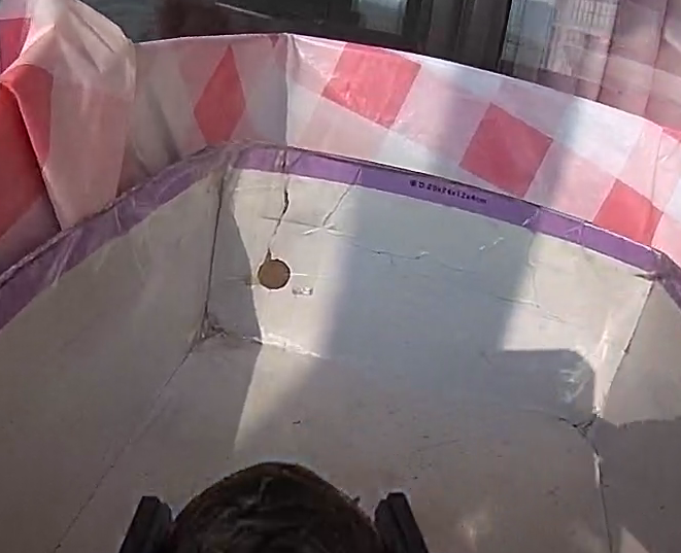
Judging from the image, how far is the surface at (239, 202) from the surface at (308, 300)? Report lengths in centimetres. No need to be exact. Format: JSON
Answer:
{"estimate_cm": 7}
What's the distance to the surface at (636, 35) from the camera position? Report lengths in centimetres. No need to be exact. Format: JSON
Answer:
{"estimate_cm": 65}
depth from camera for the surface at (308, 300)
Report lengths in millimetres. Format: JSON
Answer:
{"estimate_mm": 363}
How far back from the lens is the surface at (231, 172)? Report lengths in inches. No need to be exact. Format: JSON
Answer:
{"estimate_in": 13}
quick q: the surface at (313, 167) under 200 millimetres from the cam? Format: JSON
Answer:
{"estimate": false}
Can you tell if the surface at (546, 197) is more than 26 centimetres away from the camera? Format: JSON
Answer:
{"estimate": true}
